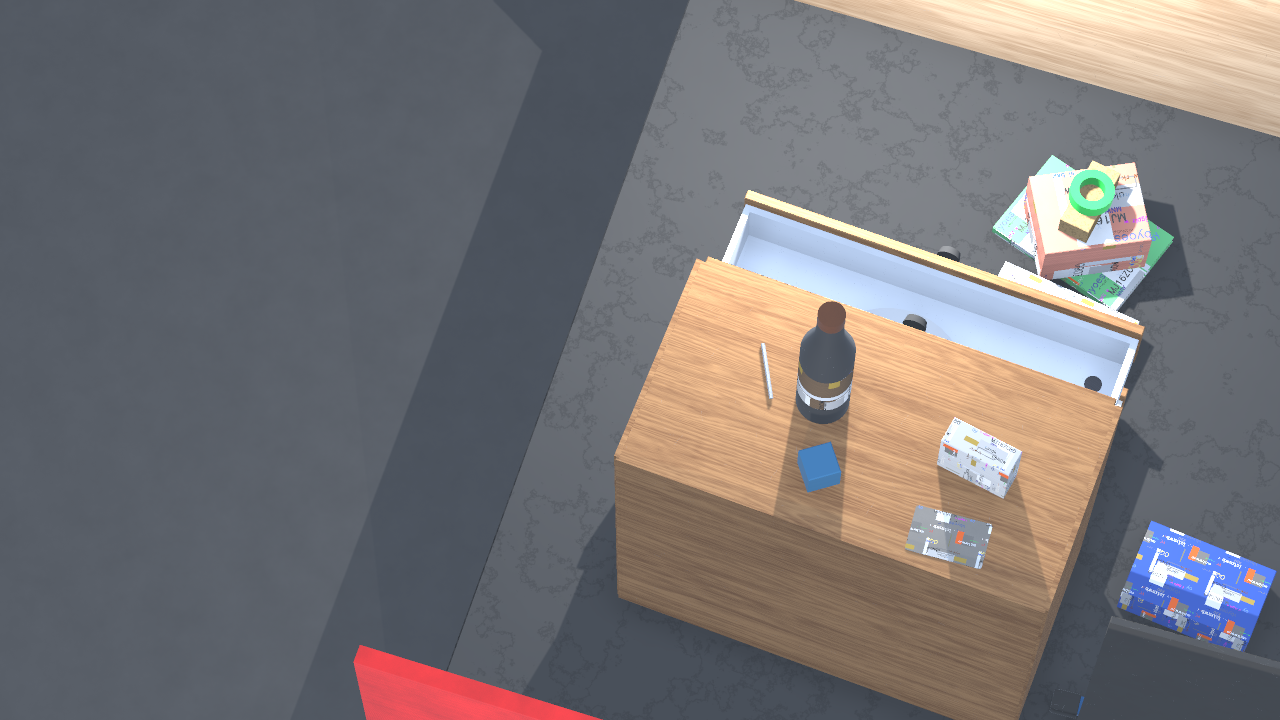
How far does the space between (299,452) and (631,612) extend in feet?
3.146

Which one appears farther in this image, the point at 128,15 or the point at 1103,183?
the point at 128,15

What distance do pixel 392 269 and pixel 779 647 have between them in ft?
3.963

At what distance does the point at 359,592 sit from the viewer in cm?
529.1

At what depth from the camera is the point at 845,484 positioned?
4143 mm

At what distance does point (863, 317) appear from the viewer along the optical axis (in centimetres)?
422.2

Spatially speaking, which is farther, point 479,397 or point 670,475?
point 479,397

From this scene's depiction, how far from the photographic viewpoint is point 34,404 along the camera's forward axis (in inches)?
212.82

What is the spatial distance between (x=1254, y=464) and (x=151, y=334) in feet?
5.506

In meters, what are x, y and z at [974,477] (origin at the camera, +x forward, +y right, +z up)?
(4.127, 0.365, -0.128)

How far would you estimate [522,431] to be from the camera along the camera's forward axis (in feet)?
17.674

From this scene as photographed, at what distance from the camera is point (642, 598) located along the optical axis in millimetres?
4538

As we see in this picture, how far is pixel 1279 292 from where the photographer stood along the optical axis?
4.725 metres

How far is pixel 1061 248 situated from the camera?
15.246ft

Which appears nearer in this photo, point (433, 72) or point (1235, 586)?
point (1235, 586)

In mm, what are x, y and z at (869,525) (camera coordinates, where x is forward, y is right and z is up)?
(4124, 250, -181)

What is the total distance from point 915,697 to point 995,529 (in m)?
0.428
